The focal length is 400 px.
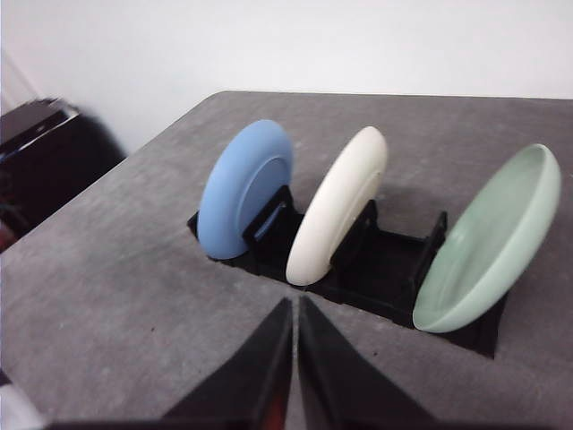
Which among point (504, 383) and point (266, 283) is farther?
point (266, 283)

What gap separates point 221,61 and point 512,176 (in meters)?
0.83

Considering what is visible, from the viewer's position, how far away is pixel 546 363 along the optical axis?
373 mm

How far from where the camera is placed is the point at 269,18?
87.4cm

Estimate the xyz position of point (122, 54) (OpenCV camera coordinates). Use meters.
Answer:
(-0.539, -0.500, 1.274)

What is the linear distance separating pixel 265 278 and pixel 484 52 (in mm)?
515

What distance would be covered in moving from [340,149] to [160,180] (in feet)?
1.25

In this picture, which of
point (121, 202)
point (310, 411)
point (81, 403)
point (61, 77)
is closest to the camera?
point (310, 411)

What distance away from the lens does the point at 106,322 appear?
57.8 cm

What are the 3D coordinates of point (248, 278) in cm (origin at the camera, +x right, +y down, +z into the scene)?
(-6.4, 8.9, 56.1)

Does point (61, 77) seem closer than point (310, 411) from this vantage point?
No

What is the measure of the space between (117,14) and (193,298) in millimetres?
970

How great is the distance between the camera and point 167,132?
1.02 m

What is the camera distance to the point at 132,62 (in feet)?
4.16

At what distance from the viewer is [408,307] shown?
0.43 meters

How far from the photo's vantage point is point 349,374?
3.12 inches

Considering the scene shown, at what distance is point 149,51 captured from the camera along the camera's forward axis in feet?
3.89

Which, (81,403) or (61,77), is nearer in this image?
(81,403)

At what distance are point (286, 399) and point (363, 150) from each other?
28.7 cm

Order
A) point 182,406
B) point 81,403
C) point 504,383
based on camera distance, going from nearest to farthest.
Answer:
point 182,406 < point 504,383 < point 81,403

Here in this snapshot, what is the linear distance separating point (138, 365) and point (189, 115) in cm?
72.0

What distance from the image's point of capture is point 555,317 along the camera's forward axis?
1.317 ft

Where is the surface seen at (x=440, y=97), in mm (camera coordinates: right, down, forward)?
(273, -218, 761)
